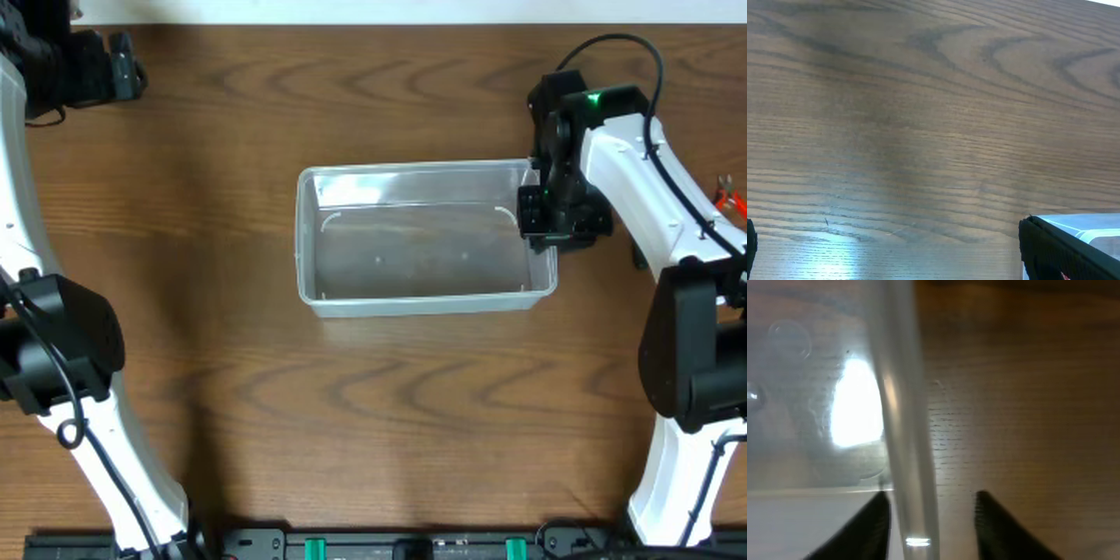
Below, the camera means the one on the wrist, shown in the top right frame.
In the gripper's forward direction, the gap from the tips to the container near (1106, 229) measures 20 centimeters.
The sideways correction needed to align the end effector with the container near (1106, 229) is 31 centimeters right.
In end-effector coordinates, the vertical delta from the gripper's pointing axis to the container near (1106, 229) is 21 centimeters down.
